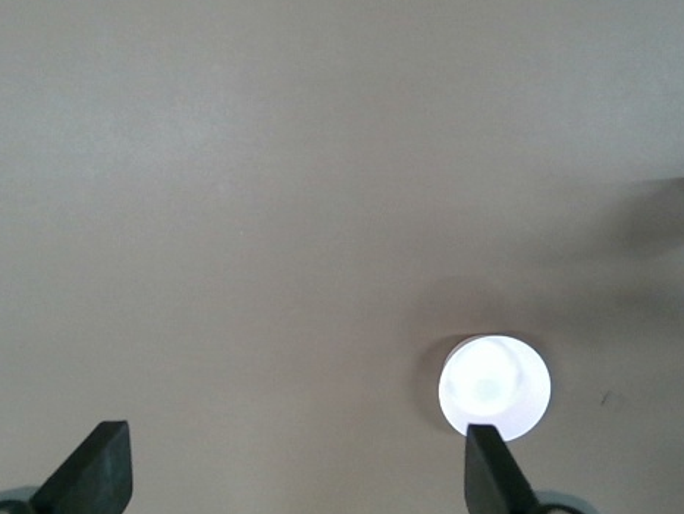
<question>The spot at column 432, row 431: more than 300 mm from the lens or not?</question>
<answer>yes</answer>
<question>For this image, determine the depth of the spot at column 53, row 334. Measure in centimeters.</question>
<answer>Roughly 64.4 cm from the viewpoint.</answer>
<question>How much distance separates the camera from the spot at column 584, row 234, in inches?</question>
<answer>Around 24.6 in.</answer>
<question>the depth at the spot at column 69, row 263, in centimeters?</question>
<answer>Somewhere near 63.3 cm.</answer>
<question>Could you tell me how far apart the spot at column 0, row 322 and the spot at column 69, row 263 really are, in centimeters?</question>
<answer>About 10.9 cm, straight-line.</answer>
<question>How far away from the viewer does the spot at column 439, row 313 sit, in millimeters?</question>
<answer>Around 638 mm.</answer>
